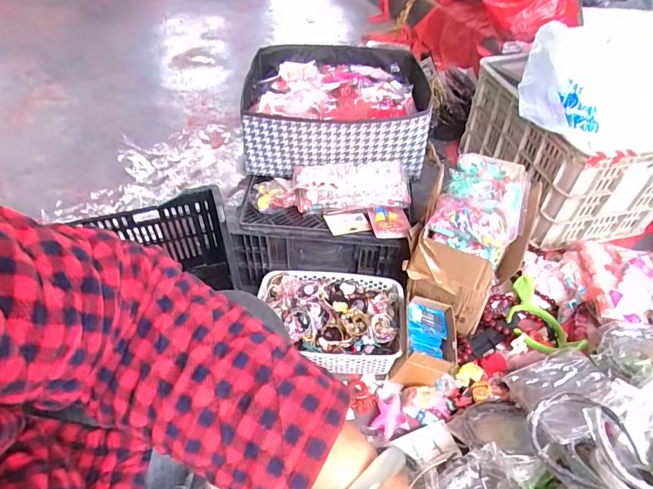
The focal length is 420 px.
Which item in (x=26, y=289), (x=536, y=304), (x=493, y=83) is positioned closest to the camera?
(x=26, y=289)

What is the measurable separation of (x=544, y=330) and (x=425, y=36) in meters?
1.541

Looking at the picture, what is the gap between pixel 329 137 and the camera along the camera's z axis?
87.7 cm

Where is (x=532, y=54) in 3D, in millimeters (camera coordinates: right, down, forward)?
(448, -415, 917)

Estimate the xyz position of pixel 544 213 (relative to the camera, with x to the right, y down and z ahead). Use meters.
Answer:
(0.543, -0.077, 1.052)

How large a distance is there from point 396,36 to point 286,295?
1.641m

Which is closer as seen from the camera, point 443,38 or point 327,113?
point 327,113

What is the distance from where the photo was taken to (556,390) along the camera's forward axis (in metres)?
0.729

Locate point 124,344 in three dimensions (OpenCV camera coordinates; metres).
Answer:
(-0.130, 0.065, 0.273)

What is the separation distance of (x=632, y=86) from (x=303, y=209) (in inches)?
31.88

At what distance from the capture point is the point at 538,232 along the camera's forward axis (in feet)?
3.588

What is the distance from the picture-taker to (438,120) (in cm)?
143.6

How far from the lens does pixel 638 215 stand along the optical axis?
3.577ft

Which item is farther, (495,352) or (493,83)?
(493,83)

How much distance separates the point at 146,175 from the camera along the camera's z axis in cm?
130.8

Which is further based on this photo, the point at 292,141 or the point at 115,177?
the point at 115,177

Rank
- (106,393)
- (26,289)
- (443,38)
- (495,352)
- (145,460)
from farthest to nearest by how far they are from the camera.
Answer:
(443,38) > (495,352) > (145,460) > (106,393) > (26,289)

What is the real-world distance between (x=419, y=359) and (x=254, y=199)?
1.556 ft

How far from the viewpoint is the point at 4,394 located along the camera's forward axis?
0.215 m

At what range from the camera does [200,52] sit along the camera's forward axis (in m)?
2.092

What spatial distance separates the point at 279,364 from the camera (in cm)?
27.5

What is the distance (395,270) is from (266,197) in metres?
0.326

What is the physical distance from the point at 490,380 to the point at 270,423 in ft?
2.233
